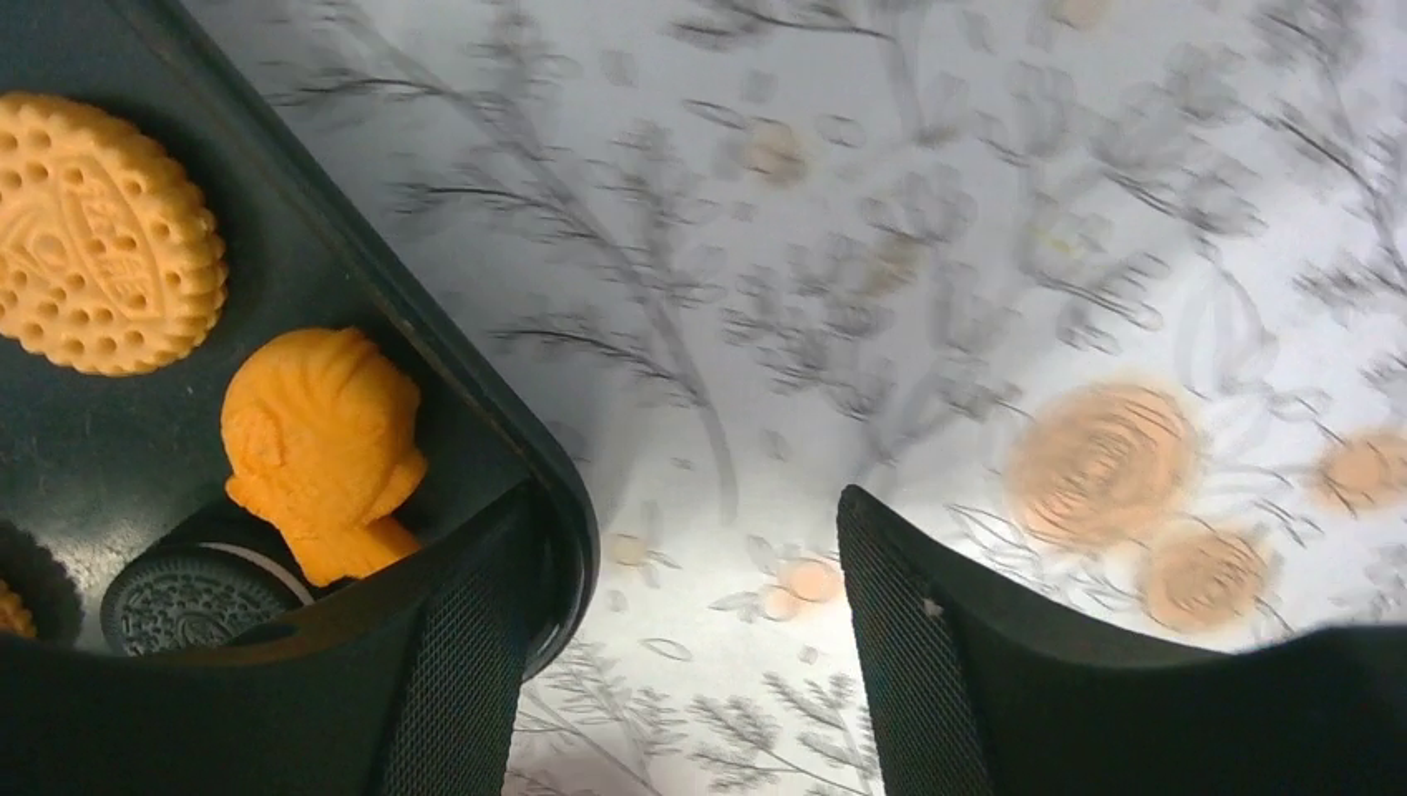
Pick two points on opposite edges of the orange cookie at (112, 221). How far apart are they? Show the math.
Actual size ≈ 4.7 cm
Opposite edges: (112, 118), (112, 375)
Size in the image = 375 - 118 = 257 px
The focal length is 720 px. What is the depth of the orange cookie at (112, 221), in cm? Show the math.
Distance from the camera = focal length · actual size / size in the image = 720 · 4.7 / 257 = 13.2 cm
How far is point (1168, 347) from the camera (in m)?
0.137
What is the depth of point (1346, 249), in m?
0.128
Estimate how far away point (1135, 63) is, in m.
0.117
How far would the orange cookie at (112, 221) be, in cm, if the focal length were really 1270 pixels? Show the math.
Distance from the camera = focal length · actual size / size in the image = 1270 · 4.7 / 257 = 23.2 cm
